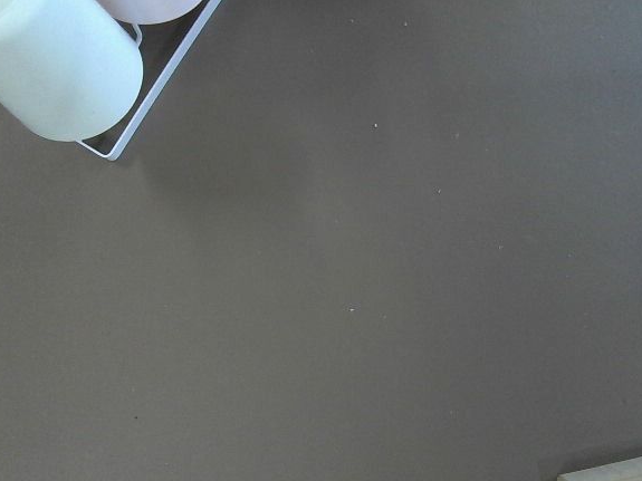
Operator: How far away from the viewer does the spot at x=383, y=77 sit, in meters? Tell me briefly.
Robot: Seen from the camera, the spot at x=383, y=77 lies at a depth of 0.379 meters.
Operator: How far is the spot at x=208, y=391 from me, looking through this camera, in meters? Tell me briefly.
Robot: The spot at x=208, y=391 sits 0.366 meters from the camera.
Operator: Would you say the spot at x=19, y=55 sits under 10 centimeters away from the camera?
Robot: no
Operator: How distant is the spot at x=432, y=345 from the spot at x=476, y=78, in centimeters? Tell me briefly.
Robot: Taking depth into account, the spot at x=476, y=78 and the spot at x=432, y=345 are 19.8 centimeters apart.
